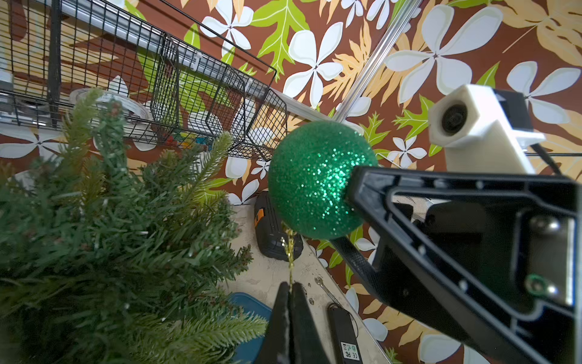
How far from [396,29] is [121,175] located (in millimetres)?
816

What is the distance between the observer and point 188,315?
15.9 centimetres

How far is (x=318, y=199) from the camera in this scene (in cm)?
8.6

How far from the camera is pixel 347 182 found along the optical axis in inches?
3.28

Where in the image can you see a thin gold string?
[290, 252]

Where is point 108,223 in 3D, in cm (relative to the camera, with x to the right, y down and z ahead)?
(-10.6, 2.4, 11.9)

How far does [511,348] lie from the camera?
6.3 cm

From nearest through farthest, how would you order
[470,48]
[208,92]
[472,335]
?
[472,335]
[208,92]
[470,48]

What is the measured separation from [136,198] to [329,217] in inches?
4.68

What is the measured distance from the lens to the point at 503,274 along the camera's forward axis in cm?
7.7

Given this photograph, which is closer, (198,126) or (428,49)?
(198,126)

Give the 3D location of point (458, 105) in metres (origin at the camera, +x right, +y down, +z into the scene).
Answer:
(0.110, -0.046, 0.132)

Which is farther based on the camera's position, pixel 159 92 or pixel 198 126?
pixel 198 126

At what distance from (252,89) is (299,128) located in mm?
420

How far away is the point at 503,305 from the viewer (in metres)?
0.067

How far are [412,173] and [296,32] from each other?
509 millimetres

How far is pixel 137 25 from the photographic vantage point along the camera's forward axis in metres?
0.295

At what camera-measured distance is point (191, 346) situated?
0.148 m
